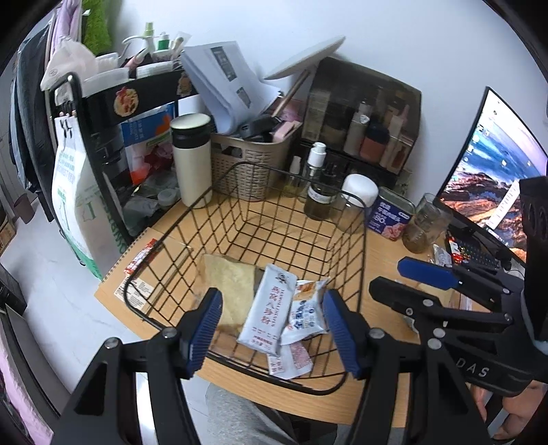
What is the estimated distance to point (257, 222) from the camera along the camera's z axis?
0.406m

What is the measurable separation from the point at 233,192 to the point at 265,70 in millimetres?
374

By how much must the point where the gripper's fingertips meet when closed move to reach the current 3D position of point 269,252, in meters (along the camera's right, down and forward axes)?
(-0.004, -0.001, 0.228)

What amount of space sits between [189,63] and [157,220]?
31.2 cm

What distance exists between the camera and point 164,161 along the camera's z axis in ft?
1.688

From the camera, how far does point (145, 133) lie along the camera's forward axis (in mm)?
455

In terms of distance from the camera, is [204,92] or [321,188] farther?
[321,188]

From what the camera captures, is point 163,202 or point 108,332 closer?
point 163,202

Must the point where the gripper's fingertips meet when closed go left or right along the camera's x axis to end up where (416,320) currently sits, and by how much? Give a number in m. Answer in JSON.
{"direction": "right", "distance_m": 0.084}

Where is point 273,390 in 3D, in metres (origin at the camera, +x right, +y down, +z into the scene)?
(0.002, 0.198, 0.210)

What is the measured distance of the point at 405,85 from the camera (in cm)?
31.3

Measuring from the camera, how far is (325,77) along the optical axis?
337 millimetres

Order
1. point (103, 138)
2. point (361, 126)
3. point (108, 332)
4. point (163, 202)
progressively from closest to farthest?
point (361, 126) < point (163, 202) < point (103, 138) < point (108, 332)

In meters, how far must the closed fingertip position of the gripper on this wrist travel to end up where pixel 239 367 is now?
0.069

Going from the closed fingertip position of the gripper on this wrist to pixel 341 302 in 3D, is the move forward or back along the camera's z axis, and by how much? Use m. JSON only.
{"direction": "back", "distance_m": 0.031}

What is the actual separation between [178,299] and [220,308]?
0.653 feet

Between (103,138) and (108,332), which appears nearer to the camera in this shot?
(103,138)

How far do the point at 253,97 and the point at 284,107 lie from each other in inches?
3.27

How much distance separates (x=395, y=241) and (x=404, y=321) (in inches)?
7.76

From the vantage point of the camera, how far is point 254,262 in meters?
0.341

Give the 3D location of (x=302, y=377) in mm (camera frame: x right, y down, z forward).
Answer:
(40, 187, 224)

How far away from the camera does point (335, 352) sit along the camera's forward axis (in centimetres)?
25.1

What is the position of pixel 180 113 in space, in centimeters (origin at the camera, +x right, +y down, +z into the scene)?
(-31.1, -40.8, 58.7)

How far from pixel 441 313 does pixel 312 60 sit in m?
0.412

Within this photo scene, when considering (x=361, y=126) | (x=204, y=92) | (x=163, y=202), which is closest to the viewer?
(x=204, y=92)

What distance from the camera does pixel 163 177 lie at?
49.6 centimetres

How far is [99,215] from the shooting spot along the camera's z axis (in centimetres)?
26.7
